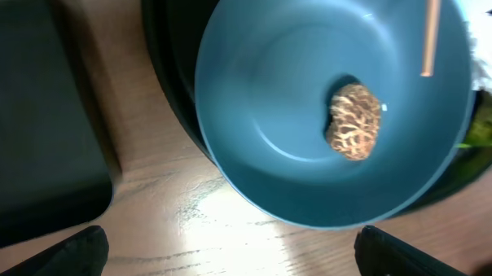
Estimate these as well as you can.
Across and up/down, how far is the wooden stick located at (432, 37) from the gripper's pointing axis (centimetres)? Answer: Right: 15.1 cm and up: 6.0 cm.
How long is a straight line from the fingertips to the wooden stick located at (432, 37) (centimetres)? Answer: 21.8 cm.
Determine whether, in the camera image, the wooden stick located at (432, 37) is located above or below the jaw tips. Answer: Above.
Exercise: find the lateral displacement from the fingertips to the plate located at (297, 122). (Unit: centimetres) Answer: Right: 5.6 cm.
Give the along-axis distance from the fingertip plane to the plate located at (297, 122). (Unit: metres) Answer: 0.143 m.
